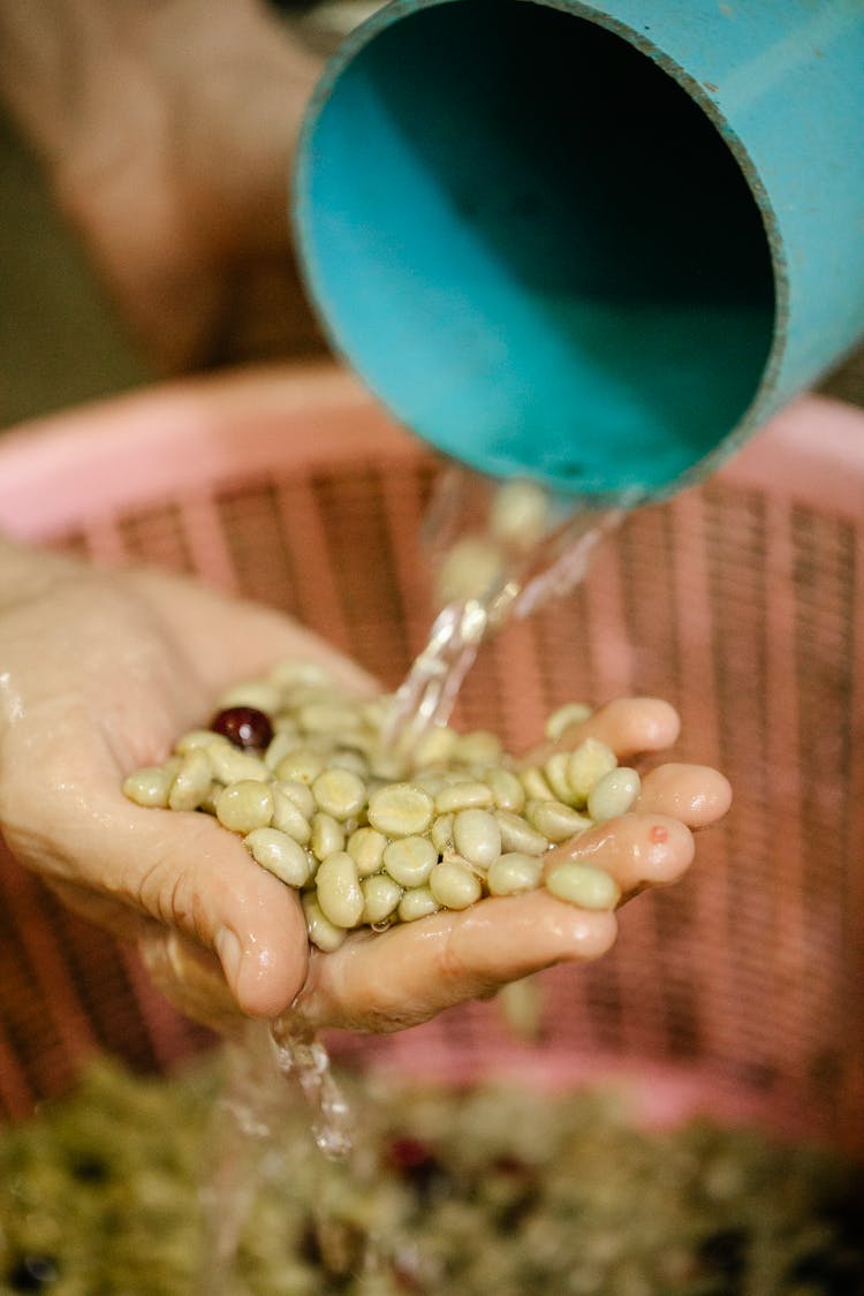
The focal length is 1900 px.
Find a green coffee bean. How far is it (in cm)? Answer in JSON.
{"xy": [340, 889], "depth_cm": 27.7}
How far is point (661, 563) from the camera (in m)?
0.393
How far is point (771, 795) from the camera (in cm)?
39.9
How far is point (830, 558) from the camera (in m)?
0.363
